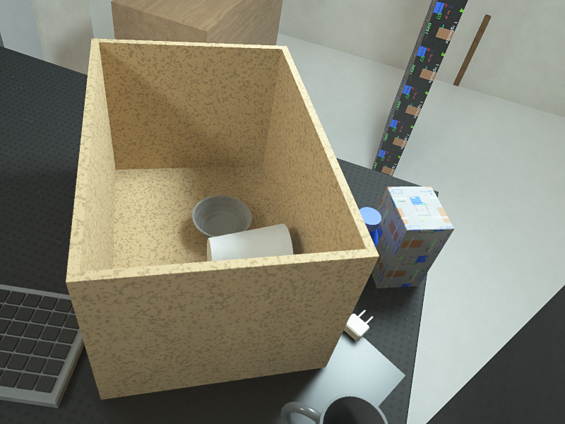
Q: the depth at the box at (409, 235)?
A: That's 596 mm.
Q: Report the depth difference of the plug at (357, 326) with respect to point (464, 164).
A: Depth difference is -1787 mm.
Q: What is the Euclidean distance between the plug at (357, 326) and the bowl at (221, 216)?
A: That's roughly 259 mm.
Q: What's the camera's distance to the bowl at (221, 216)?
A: The bowl at (221, 216) sits about 717 mm away.
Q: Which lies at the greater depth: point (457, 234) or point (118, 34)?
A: point (457, 234)
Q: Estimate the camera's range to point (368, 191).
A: Approximately 820 mm.
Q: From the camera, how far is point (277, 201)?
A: About 732 mm from the camera.
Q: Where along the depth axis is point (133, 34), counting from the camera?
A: Maybe 1536 mm.
